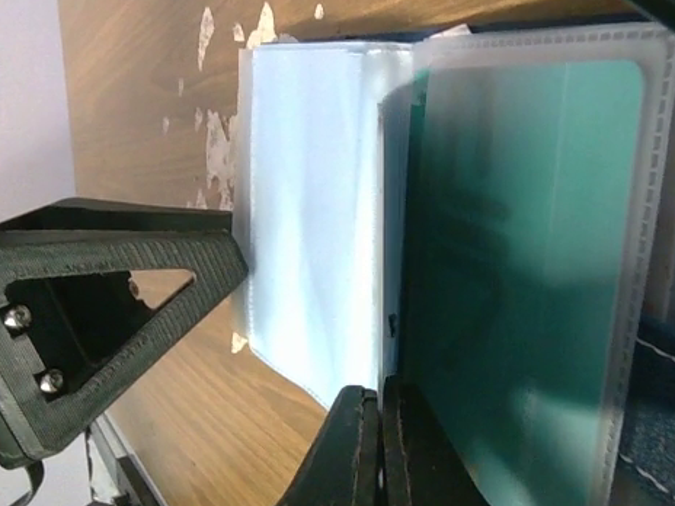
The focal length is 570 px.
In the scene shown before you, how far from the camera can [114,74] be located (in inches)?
15.13

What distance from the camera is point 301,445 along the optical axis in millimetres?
200

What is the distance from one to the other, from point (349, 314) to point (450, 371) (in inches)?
1.66

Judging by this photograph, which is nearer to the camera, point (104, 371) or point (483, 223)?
point (483, 223)

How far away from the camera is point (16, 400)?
0.165 m

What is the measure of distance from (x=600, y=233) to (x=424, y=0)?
0.071 metres

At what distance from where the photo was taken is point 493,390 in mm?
95

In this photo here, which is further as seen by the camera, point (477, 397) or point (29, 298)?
point (29, 298)

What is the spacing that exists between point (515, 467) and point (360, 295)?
0.186ft

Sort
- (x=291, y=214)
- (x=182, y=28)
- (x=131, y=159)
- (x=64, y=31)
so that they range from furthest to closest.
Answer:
(x=64, y=31) → (x=131, y=159) → (x=182, y=28) → (x=291, y=214)

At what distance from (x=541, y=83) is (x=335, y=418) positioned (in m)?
0.057

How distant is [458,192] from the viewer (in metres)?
0.100

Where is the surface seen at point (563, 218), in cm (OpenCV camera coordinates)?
(3.3, -0.5, 8.0)

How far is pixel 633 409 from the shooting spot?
0.249ft

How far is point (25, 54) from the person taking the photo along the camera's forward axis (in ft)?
1.960

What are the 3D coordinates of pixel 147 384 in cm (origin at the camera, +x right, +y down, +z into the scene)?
(-12.7, 8.8, 39.8)

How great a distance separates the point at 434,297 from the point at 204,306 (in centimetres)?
8.9

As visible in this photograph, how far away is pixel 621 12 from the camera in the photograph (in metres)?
0.082

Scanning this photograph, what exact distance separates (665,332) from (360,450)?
0.042m

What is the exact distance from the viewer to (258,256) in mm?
169

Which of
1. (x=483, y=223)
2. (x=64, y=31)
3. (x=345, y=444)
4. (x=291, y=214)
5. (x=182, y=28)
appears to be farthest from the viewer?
(x=64, y=31)

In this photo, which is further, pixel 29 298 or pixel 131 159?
pixel 131 159

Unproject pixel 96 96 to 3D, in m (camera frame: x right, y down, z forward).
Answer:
(-0.186, -0.121, 0.447)
